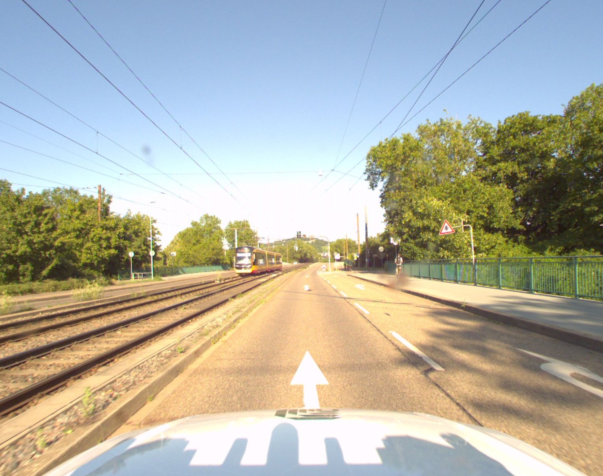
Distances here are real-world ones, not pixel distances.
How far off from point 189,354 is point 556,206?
4825cm

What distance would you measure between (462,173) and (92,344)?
4157cm

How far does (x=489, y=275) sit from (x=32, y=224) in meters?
25.4

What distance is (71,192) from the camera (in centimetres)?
6294

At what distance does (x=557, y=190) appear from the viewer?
133ft

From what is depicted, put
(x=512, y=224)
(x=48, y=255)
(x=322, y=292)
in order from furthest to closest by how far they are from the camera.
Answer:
(x=512, y=224)
(x=48, y=255)
(x=322, y=292)

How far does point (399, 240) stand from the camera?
1433 inches

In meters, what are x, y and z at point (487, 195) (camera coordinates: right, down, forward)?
(18.25, -3.99, 38.66)

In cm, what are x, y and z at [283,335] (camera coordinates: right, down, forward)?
(-38, 202, 806)

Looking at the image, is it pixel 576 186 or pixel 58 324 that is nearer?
pixel 58 324

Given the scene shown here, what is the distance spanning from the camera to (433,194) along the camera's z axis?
39200mm

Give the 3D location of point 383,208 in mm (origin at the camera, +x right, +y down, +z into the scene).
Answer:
(10575, -3659, 50591)

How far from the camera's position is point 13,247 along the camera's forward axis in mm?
23144

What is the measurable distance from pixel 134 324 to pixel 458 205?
112 ft

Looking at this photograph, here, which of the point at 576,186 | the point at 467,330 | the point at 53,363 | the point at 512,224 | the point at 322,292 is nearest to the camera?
the point at 53,363

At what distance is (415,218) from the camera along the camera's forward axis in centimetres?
3289

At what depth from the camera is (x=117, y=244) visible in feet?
142

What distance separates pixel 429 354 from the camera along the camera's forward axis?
20.6 feet

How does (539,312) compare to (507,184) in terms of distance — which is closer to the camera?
(539,312)

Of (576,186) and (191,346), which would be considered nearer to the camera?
(191,346)

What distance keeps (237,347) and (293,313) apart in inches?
188

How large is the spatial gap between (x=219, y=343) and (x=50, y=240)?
74.1 ft

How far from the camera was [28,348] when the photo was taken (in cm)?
765
